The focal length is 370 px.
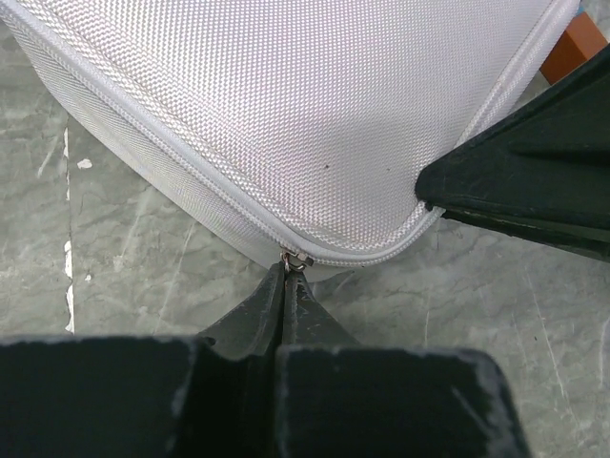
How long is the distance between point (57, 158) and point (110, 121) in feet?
0.236

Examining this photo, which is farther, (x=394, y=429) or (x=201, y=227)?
(x=201, y=227)

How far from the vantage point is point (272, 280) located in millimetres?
126

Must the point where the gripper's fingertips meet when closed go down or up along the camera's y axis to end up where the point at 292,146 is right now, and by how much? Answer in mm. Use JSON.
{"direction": "up", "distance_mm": 47}

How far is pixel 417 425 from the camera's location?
0.097ft

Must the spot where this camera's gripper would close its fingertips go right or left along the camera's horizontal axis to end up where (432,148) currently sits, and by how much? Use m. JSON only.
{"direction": "right", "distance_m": 0.059}

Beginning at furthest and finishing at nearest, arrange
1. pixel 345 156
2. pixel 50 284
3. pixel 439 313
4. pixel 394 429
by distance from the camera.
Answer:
pixel 439 313 > pixel 50 284 > pixel 345 156 > pixel 394 429

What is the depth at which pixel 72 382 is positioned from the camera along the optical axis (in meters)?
0.032

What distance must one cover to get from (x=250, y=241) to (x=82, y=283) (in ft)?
0.300

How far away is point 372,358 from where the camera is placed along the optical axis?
33mm

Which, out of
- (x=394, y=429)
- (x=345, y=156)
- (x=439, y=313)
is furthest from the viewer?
(x=439, y=313)

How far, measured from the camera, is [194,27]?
0.407 ft

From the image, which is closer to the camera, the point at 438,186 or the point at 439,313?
the point at 438,186

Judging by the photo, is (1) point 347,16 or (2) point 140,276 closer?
(1) point 347,16

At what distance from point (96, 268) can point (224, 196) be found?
10.7cm

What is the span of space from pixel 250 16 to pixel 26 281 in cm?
16.2

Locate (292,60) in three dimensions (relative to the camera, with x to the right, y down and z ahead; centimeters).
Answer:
(-0.4, -6.1, 13.3)

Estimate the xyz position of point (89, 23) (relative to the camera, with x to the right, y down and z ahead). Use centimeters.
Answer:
(-6.7, -6.5, 11.4)

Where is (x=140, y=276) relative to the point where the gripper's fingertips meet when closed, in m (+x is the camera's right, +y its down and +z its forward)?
(-0.080, 0.006, 0.046)

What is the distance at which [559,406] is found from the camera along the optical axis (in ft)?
0.806

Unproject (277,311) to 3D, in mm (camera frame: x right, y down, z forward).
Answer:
(-7, 21, 98)

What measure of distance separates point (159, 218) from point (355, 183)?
0.118 metres

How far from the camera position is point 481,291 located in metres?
0.248

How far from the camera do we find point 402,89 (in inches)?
5.86

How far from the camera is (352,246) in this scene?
5.19 inches

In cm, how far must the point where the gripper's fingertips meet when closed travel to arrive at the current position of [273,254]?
2.3
